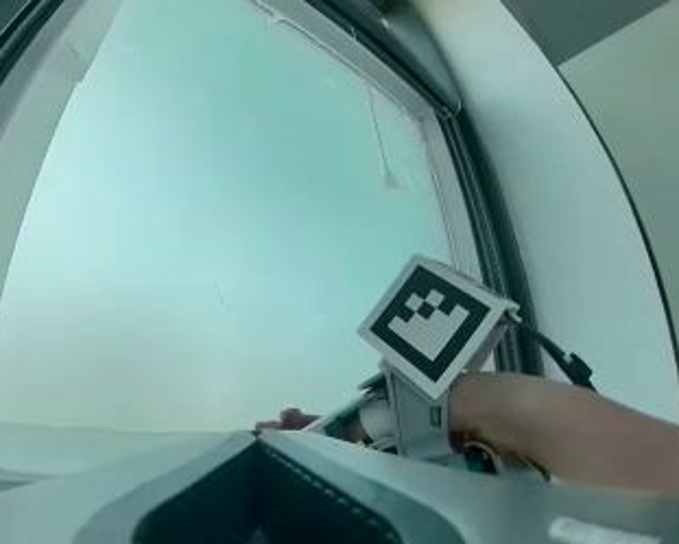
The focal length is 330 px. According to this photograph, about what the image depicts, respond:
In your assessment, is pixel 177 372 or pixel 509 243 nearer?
pixel 177 372

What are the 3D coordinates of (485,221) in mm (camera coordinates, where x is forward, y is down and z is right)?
(715, -106, 316)

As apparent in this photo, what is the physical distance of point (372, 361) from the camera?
1.405ft

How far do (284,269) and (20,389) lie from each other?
10.74 inches

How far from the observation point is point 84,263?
20.5 cm

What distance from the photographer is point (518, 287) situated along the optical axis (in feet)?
2.22

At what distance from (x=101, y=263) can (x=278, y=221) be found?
0.20 meters

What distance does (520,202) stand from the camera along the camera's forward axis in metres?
0.75

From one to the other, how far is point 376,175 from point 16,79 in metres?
0.53

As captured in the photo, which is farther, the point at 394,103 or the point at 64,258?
the point at 394,103

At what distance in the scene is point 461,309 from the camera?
17.7 centimetres

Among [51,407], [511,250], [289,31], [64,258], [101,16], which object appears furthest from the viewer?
[511,250]

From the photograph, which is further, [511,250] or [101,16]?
[511,250]

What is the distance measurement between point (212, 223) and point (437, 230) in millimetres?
523

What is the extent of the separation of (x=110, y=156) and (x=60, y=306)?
14.8 centimetres

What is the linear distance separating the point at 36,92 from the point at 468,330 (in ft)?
1.27

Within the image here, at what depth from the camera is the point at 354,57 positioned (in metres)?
0.64

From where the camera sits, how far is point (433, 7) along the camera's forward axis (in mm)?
1005

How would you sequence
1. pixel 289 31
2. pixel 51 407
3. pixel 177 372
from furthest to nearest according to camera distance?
1. pixel 289 31
2. pixel 177 372
3. pixel 51 407

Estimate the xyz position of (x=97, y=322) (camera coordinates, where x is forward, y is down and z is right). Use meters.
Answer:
(0.202, 0.039, -0.179)

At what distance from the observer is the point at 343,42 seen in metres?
0.60

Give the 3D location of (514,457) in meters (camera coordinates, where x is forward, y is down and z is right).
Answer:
(0.175, 0.104, 0.105)

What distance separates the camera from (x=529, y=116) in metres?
0.77
